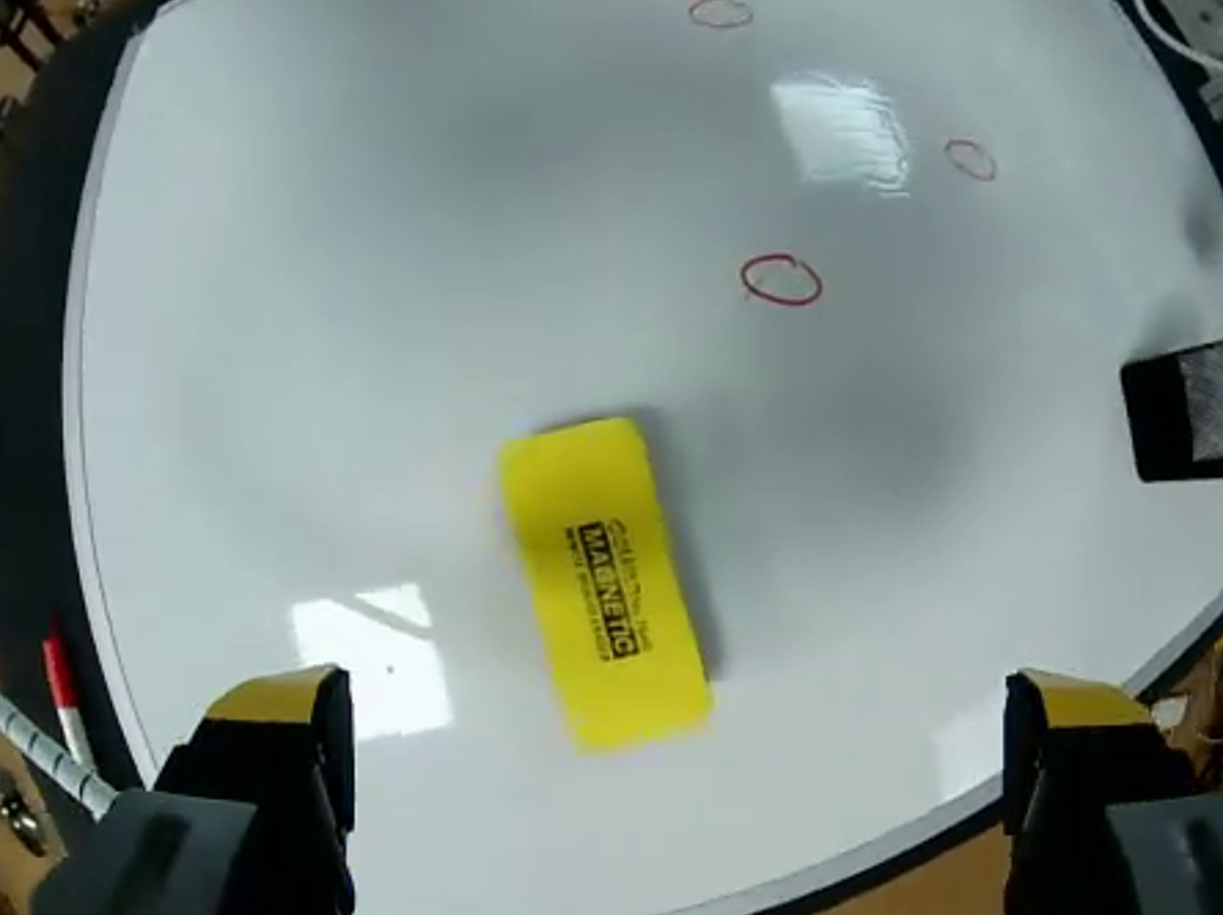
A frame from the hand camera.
The yellow eraser located at 575,484 has a width of 0.047 metres.
In this image, the depth of the yellow eraser located at 575,484 is roughly 0.185 metres.
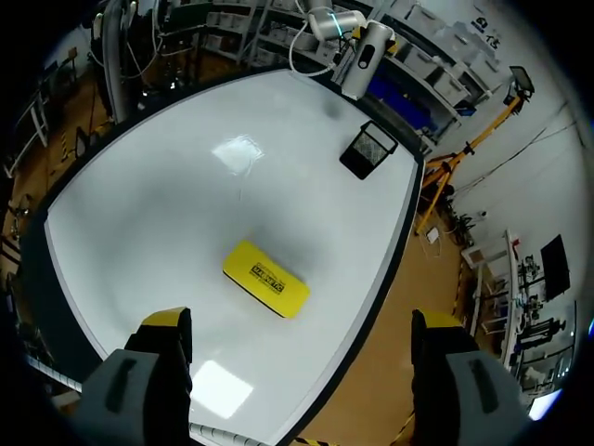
In this image, the depth of the yellow eraser located at 248,267 is roughly 0.228 metres.
